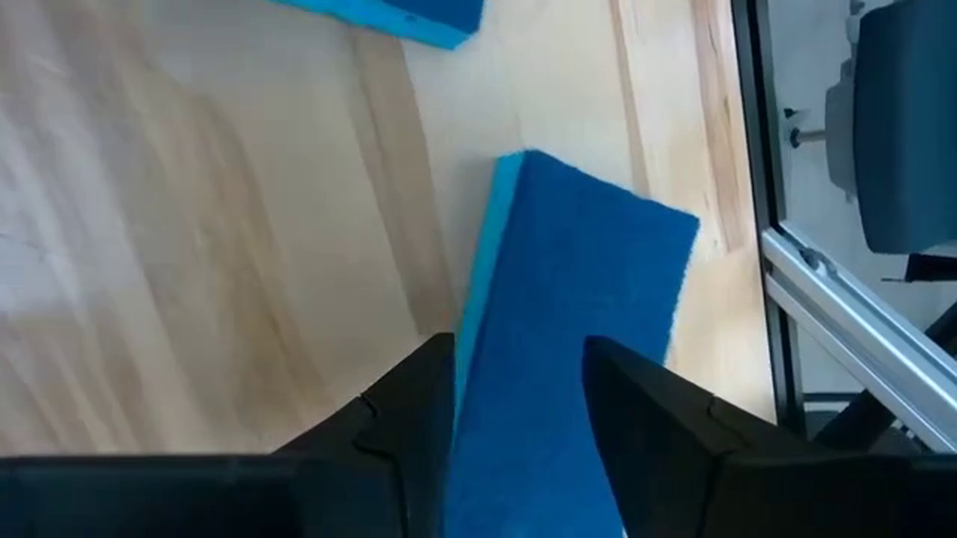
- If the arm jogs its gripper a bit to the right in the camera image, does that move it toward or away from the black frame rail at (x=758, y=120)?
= toward
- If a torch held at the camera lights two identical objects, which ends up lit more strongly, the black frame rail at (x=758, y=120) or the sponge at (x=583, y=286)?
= the sponge
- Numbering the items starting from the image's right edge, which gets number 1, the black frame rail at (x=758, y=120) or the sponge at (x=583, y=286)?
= the black frame rail
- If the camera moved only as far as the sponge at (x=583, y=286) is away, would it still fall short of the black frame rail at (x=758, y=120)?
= yes
